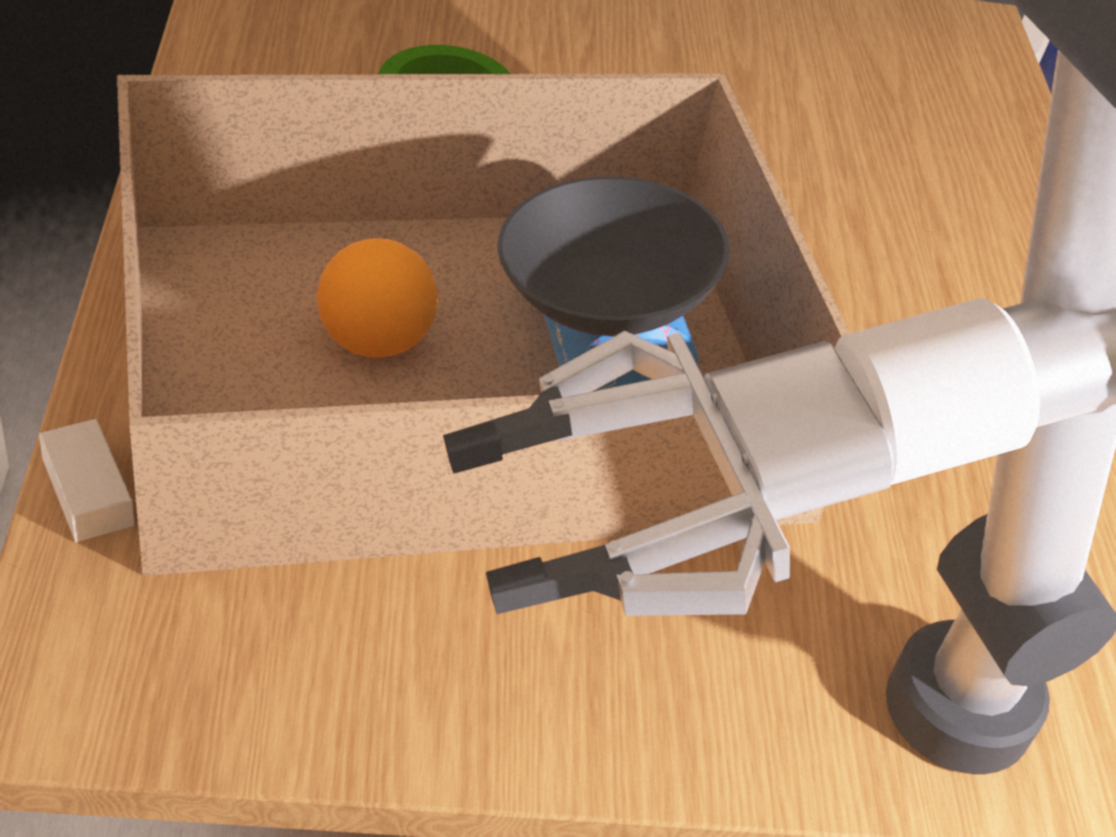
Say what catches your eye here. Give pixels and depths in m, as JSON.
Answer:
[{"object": "box", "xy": [86, 480], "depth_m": 0.859}]

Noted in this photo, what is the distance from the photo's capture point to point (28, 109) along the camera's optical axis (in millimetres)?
2393

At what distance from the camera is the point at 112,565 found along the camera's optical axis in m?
0.850

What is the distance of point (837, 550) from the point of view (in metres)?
0.932

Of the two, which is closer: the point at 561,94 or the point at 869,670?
the point at 869,670

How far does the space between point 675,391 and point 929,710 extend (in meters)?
0.309

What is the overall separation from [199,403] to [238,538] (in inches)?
5.10

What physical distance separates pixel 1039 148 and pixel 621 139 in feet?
1.315

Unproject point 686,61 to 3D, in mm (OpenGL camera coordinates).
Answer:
(107, 296, -1282)

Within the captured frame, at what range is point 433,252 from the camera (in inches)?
41.94

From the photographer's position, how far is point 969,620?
0.782 m

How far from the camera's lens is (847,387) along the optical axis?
1.913ft

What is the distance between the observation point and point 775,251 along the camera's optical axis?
3.191 ft

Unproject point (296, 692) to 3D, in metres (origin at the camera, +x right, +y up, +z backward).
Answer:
(-0.137, -0.144, -0.810)

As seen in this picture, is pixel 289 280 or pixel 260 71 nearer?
pixel 289 280

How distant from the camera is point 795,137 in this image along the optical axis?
1.228m

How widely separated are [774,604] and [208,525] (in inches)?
12.74

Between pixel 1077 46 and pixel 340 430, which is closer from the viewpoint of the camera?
pixel 1077 46
